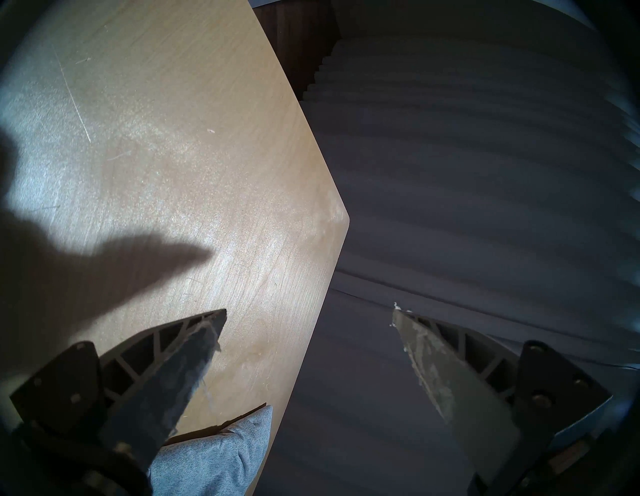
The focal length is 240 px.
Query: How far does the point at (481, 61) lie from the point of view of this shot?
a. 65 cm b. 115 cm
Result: b
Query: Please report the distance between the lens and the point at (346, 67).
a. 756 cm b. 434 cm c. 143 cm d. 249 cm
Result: c
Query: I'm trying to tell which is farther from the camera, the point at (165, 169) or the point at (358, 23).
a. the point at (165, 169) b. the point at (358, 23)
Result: b
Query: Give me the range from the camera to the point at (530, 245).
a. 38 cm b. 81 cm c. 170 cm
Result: b
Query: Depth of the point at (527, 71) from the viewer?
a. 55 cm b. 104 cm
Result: b
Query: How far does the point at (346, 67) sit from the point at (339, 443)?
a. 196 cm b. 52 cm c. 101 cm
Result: a
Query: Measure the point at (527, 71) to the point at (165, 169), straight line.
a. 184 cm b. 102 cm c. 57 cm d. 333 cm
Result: a
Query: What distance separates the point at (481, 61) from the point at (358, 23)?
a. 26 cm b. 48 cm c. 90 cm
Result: c
